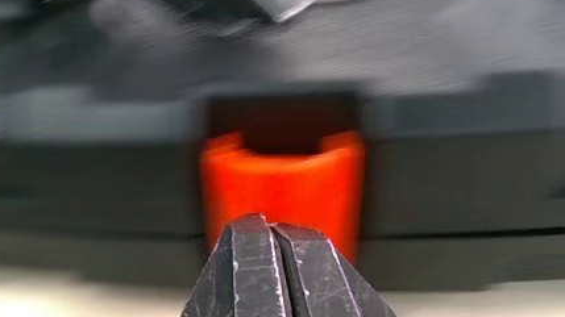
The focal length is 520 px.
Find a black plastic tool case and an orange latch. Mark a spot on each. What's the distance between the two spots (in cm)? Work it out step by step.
Black plastic tool case: at (23, 140), depth ≈ 11.9 cm
Orange latch: at (307, 190), depth ≈ 10.8 cm
Offset in the image plane ≈ 6.5 cm
Depth offset = 11.9 - 10.8 = 1.1 cm
Straight-line distance = √(offset in the image plane² + depth offset²) = √(6.5² + 1.1²) = 6.6 cm
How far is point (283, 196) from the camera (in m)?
0.107
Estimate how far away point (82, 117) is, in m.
0.118
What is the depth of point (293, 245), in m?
0.084
